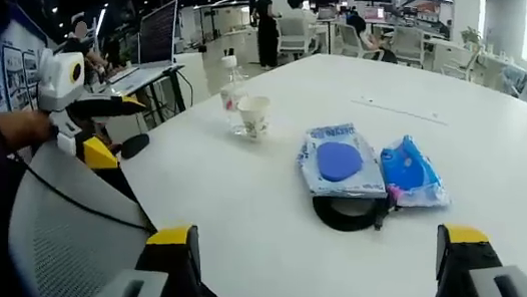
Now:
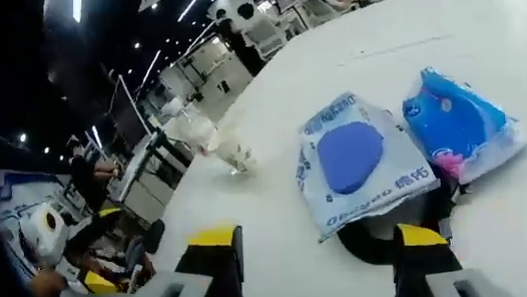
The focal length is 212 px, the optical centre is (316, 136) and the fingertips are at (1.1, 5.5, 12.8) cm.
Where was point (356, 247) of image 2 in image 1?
[322, 212]
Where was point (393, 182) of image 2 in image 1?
[361, 184]
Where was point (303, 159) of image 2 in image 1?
[304, 150]
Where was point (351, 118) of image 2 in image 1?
[346, 141]
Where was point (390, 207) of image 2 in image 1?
[353, 194]
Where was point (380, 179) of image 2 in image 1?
[353, 181]
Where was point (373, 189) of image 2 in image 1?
[348, 184]
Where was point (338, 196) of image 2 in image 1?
[324, 179]
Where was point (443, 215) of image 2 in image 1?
[380, 215]
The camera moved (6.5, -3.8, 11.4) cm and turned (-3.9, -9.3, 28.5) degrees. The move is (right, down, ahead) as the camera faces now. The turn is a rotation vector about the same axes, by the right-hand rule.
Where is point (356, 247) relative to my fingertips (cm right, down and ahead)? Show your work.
In image 1: (322, 212)
Lens distortion: too large to triangulate
Depth ≈ 16.6 cm
Right of the camera ≈ 3.5 cm
Down from the camera ≈ 9.7 cm
Offset = (right, down, depth) - fingertips = (3.5, 9.7, 16.6) - (1.1, 5.5, 12.8) = (2.4, 4.2, 3.8) cm
If I closed now, would that point be between the fingertips? no
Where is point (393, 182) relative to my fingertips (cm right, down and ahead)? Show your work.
In image 1: (361, 184)
Lens distortion: small
Corrected for the turn = (361, 184) rotated by (3.9, 9.3, -28.5) degrees = (412, 135)
Disparity in y = 135 - 182 = -47 px
Pixels from centre = 135 - 136 = -1 px
Depth = (focal length · move down - pixels from centre · move ahead) / disparity = (212 · (-3.8) - (-1) · 11.4) / (-47) = (-805.6 - (-11.4)) / (-47) = -794.2 / (-47) = 16.9 cm
Right of the camera ≈ 6.5 cm
Down from the camera ≈ 3.9 cm
Offset = (right, down, depth) - fingertips = (6.5, 3.9, 16.9) - (1.1, 5.5, 12.8) = (5.4, -1.6, 4.1) cm
If I closed now, would that point be between the fingertips? no
